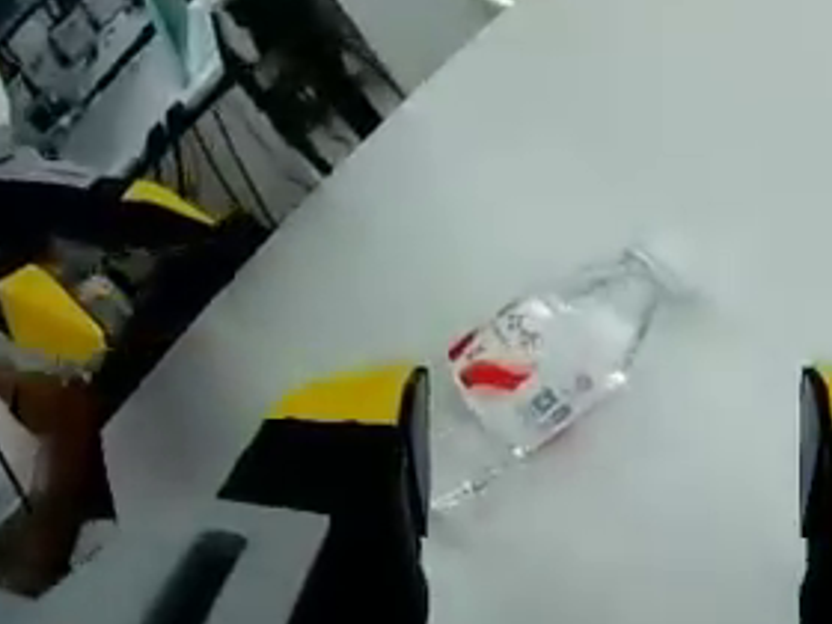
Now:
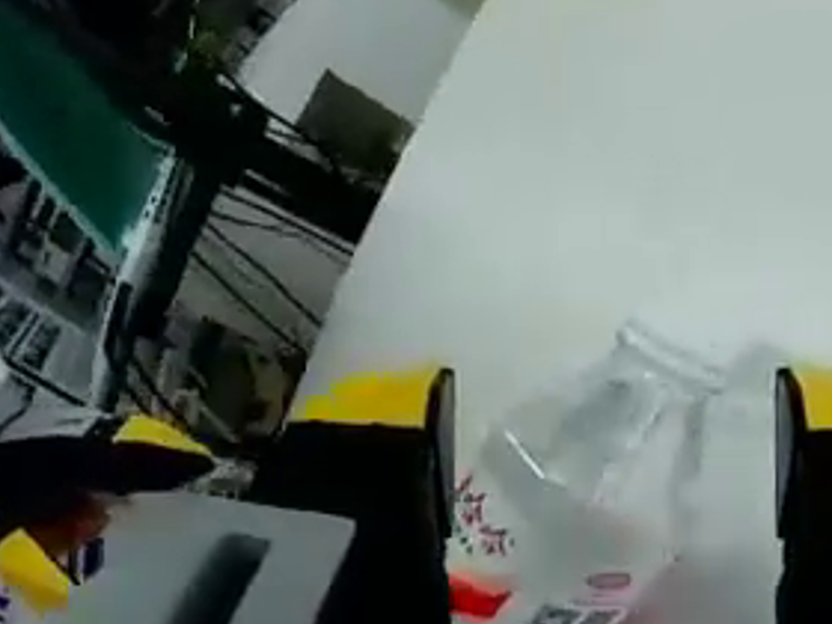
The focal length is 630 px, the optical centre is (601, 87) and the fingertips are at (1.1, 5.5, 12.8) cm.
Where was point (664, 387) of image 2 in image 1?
[651, 281]
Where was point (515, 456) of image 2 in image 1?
[553, 296]
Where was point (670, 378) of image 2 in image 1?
[652, 284]
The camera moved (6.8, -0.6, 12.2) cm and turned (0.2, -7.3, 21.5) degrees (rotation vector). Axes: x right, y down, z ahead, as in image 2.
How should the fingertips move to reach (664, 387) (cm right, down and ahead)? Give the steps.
In image 1: (651, 281)
Lens distortion: too large to triangulate
Estimated depth ≈ 13.9 cm
Right of the camera ≈ 1.5 cm
Down from the camera ≈ 7.3 cm
Offset = (right, down, depth) - fingertips = (1.5, 7.3, 13.9) - (1.1, 5.5, 12.8) = (0.4, 1.8, 1.1) cm
Between the fingers? maybe
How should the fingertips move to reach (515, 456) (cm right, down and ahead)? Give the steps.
In image 1: (553, 296)
Lens distortion: too large to triangulate
Estimated depth ≈ 13.9 cm
Right of the camera ≈ -2.2 cm
Down from the camera ≈ 9.4 cm
Offset = (right, down, depth) - fingertips = (-2.2, 9.4, 13.9) - (1.1, 5.5, 12.8) = (-3.3, 3.9, 1.1) cm
Between the fingers? no
